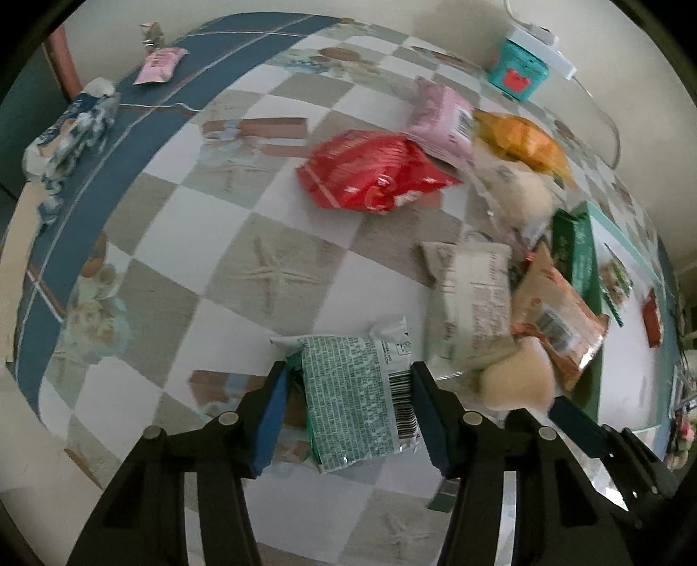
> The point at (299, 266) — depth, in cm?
Maybe 14.9 cm.
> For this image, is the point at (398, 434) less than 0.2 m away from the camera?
Yes.
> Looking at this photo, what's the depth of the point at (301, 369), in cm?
It's 12.3 cm away.
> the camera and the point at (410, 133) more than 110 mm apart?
Yes.
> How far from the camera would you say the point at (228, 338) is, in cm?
Approximately 13.4 cm.
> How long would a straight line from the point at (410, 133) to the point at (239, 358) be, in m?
Roughly 0.190 m in a straight line.
